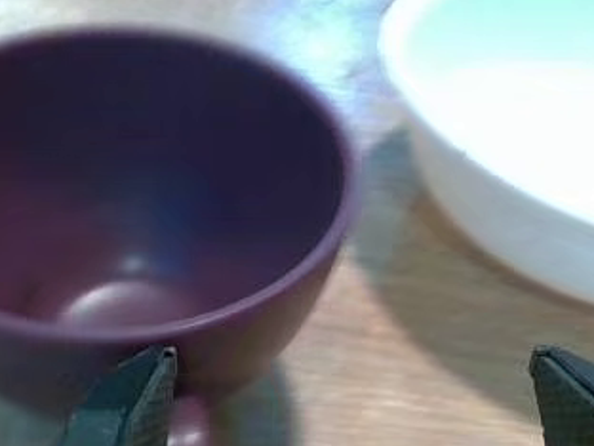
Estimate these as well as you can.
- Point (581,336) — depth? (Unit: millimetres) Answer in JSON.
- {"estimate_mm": 199}
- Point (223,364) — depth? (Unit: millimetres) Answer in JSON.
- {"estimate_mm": 129}
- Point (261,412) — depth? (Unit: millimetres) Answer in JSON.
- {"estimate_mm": 174}
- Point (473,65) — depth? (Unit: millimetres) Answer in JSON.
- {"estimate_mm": 252}
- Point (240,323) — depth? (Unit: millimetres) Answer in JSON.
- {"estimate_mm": 114}
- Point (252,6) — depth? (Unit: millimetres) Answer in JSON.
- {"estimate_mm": 311}
